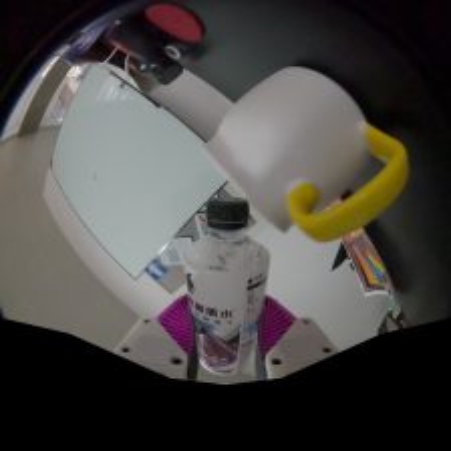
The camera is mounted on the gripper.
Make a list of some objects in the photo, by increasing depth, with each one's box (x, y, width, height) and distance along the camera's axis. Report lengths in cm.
white mug with yellow handle: [205, 66, 204, 176], 6.2 cm
white rectangular board: [52, 66, 174, 212], 65.9 cm

